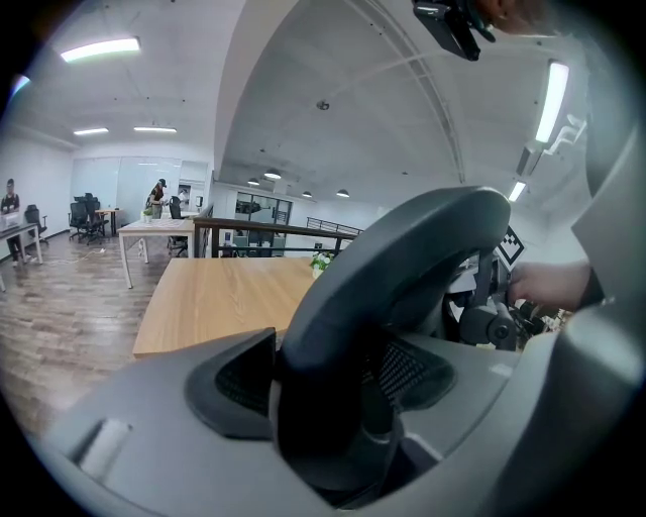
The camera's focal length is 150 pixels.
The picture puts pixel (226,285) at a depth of 70 centimetres.
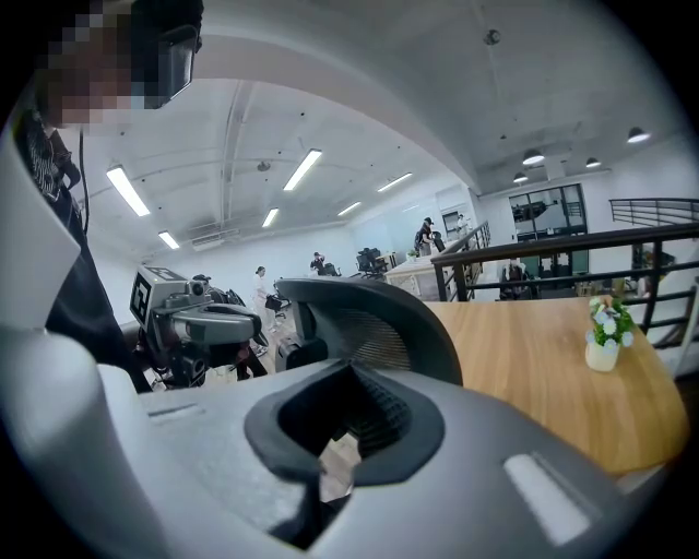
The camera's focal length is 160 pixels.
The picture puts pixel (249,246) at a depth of 482 centimetres.
